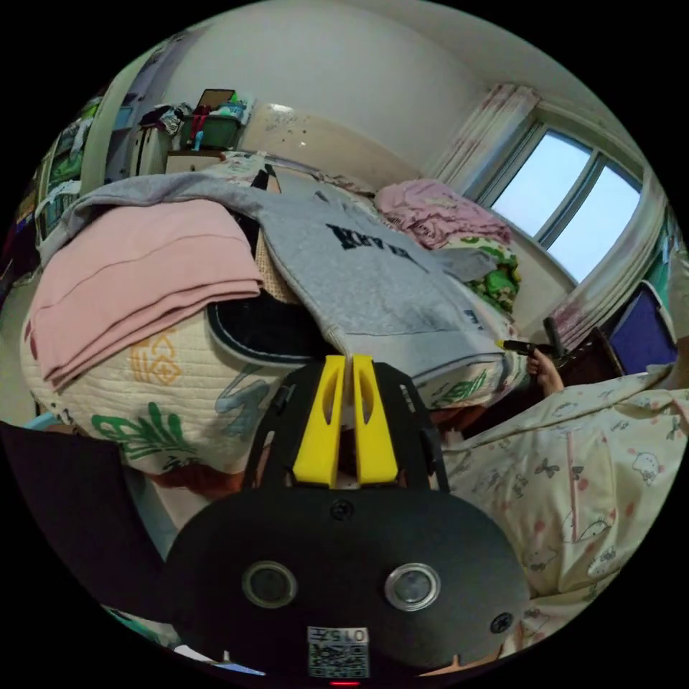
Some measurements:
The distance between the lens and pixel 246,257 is 31.6 cm.
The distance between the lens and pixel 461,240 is 138.6 cm.
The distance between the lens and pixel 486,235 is 144.9 cm.
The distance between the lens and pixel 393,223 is 156.4 cm.
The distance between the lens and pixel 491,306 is 142.8 cm.
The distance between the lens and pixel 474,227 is 142.0 cm.
